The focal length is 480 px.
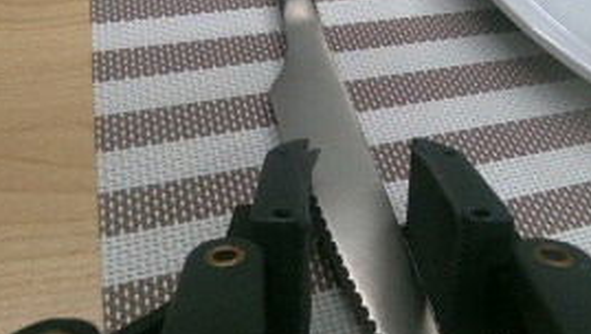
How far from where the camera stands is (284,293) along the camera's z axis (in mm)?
74

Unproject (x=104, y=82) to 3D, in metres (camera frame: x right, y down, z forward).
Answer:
(-0.051, -0.023, 0.129)

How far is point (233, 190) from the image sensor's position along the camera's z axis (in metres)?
0.116

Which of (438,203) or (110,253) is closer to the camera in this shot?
(438,203)

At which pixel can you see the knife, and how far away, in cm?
(330,121), 12.2 cm

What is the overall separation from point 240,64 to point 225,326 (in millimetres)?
93

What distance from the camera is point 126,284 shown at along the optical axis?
0.103m

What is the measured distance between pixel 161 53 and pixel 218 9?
0.96 inches

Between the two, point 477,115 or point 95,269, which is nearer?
point 95,269

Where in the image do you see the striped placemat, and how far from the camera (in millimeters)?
[176,110], 126 millimeters

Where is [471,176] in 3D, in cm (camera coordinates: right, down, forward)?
(3.0, 0.2, 8.1)

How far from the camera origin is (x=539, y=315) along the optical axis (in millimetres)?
60

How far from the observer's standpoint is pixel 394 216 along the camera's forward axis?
0.107 metres

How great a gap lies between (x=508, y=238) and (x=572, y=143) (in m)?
0.078

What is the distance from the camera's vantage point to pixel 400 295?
95 millimetres

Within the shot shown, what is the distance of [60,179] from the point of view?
0.374 ft

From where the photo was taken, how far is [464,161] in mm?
86

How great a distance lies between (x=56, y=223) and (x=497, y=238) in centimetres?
9.2
